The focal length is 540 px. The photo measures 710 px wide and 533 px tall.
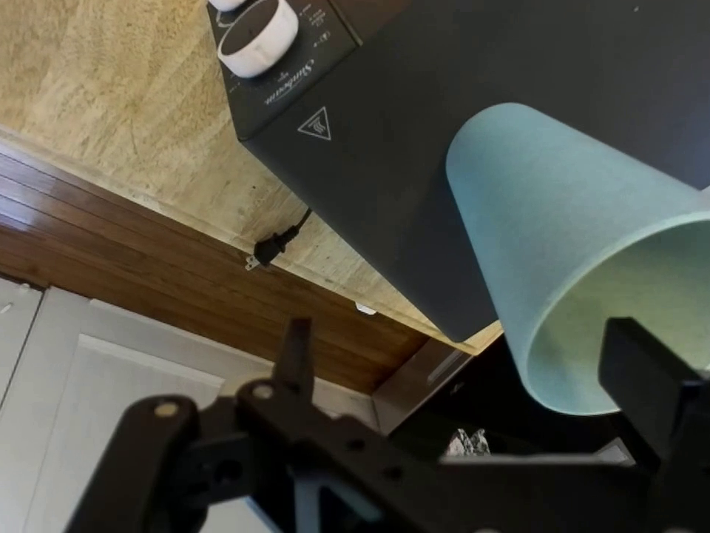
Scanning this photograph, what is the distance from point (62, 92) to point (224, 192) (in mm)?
146

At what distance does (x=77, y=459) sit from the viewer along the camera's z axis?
1344mm

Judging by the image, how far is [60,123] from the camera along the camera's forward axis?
42.8 centimetres

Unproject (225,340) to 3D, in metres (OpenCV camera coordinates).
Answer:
(-0.463, 0.267, 1.947)

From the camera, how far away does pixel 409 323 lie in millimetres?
644

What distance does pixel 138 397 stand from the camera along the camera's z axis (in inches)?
62.43

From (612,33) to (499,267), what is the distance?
0.135 metres

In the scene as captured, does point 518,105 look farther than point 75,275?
No

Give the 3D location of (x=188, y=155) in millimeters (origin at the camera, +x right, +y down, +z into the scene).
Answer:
(-142, -94, 464)

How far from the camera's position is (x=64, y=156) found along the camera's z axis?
44.6cm

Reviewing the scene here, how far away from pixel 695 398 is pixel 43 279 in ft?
5.969

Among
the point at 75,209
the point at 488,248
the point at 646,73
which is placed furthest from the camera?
the point at 75,209

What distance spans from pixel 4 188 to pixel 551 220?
5.264 ft

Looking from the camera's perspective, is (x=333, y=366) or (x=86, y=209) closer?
(x=86, y=209)

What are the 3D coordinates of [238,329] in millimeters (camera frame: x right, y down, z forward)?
(-413, 222, 1922)

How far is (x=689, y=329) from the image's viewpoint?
0.662 ft

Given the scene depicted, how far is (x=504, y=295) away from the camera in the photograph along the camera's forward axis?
18.9 centimetres

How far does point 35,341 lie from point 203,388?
0.509m

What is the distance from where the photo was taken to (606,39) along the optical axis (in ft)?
0.815

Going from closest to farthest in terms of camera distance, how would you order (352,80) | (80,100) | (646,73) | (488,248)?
(488,248) → (352,80) → (646,73) → (80,100)

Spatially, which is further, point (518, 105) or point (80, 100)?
point (80, 100)

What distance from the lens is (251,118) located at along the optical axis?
25.3 centimetres

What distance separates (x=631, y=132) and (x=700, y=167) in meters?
0.058
